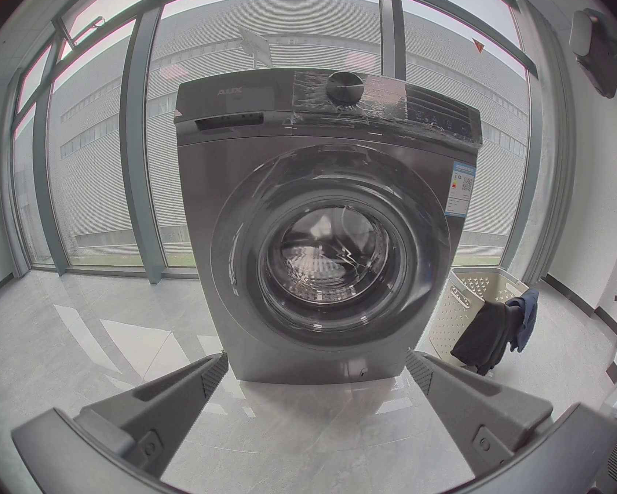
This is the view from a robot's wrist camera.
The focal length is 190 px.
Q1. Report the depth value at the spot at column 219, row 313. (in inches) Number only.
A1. 16.9

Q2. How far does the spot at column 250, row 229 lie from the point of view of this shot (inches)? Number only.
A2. 13.6

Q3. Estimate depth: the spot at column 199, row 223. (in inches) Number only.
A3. 13.6

